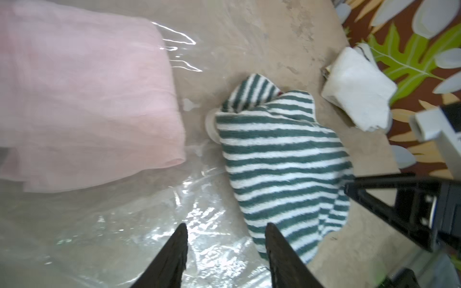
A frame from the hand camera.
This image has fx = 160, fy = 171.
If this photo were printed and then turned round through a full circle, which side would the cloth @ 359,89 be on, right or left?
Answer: Right.
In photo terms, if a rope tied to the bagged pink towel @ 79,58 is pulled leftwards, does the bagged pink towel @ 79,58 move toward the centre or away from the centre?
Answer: Away from the centre.
